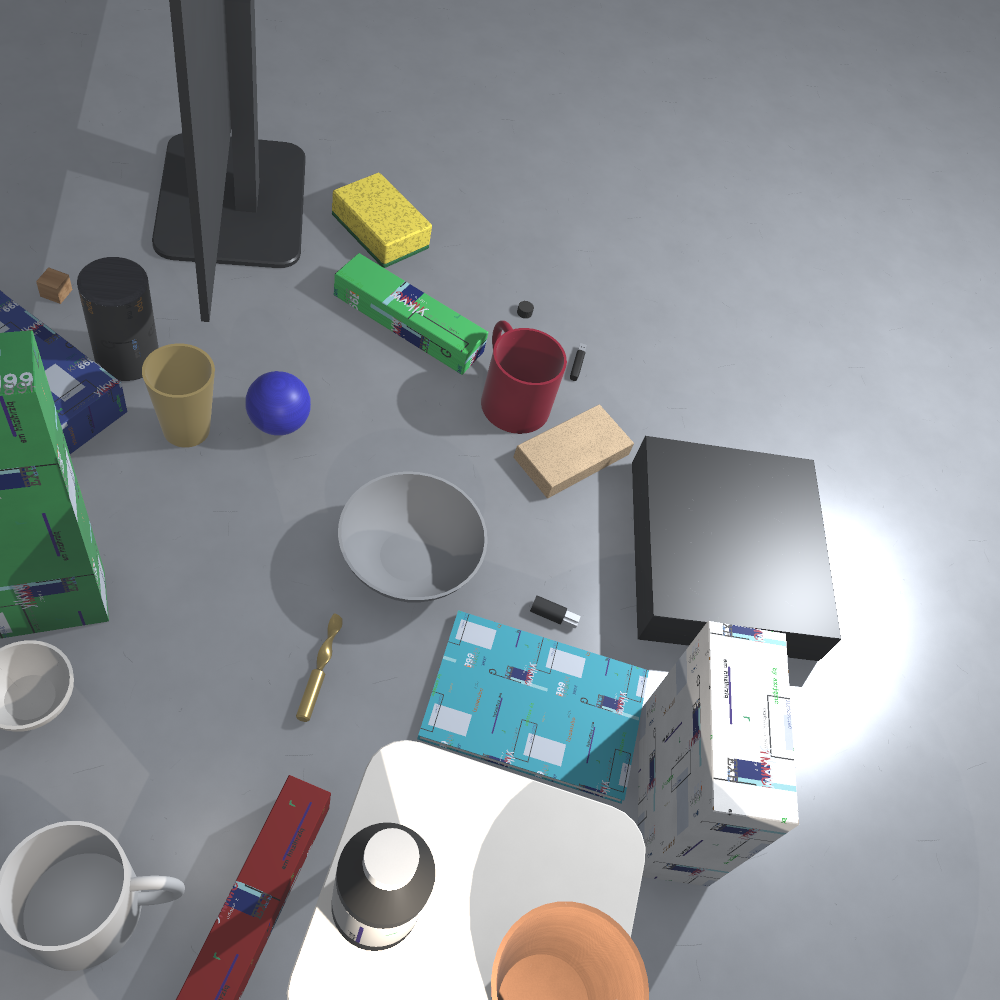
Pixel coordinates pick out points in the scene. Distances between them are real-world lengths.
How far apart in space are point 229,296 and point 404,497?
1.122 ft

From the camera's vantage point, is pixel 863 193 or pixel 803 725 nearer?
pixel 803 725

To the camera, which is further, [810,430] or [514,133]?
[514,133]

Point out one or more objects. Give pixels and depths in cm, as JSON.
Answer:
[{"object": "book", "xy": [536, 707], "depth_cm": 95.7}, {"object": "box", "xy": [730, 545], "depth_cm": 104.4}]

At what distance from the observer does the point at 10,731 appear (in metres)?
0.874

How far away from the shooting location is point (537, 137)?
56.41 inches

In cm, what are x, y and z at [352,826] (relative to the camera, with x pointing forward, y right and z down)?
(67.9, -9.7, 21.6)

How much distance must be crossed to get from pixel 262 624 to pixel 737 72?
117.5 centimetres

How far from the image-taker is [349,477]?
3.519ft

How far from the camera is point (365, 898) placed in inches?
22.33

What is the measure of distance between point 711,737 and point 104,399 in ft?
2.190

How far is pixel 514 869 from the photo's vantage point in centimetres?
68.2

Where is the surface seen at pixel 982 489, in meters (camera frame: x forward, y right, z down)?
(1.217, 0.572, -0.012)

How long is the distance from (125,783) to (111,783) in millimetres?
11

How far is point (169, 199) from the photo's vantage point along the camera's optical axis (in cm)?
123.2

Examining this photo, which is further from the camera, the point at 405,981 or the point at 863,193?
the point at 863,193

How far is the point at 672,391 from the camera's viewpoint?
1217mm

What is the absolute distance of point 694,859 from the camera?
2.756ft
